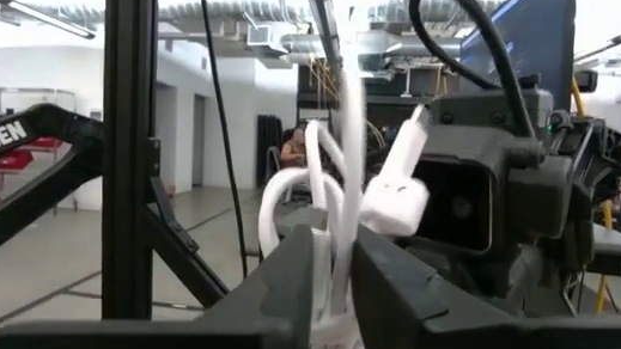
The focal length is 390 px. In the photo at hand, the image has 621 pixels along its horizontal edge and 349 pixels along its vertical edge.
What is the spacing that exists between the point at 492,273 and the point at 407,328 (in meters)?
0.114

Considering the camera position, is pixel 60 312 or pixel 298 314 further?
pixel 60 312

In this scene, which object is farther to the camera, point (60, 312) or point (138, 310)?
point (60, 312)

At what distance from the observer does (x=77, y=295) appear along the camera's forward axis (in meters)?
2.343

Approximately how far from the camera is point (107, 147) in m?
0.318

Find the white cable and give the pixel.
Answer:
(334, 295)

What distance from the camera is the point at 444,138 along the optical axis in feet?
0.575

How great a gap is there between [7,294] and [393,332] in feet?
9.826

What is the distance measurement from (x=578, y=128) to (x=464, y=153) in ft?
1.085

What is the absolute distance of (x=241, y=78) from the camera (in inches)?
190.50

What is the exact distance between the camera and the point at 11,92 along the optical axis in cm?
424.9

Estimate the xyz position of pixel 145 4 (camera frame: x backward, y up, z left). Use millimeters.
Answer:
(-316, 144, 140)

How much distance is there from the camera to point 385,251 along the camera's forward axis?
0.281 ft

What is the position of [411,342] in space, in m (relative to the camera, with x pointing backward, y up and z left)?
(-0.065, -0.028, -0.017)

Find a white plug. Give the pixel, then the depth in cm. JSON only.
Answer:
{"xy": [397, 199], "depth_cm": 12.5}

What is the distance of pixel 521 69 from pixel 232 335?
36.30 inches

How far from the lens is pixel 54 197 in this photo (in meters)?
0.450

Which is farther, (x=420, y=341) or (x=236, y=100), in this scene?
(x=236, y=100)

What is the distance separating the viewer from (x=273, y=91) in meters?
4.880
